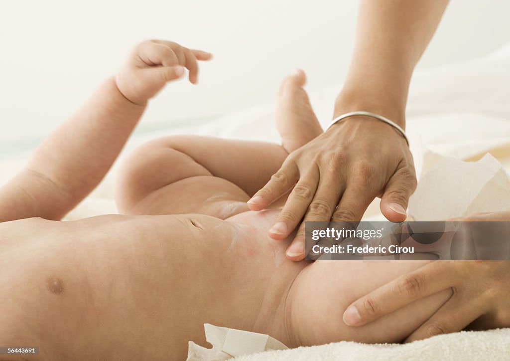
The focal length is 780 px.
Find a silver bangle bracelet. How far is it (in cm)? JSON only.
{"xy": [372, 116], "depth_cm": 69.5}
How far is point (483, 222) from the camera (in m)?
0.548
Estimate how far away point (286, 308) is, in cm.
58.9
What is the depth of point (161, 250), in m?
0.590
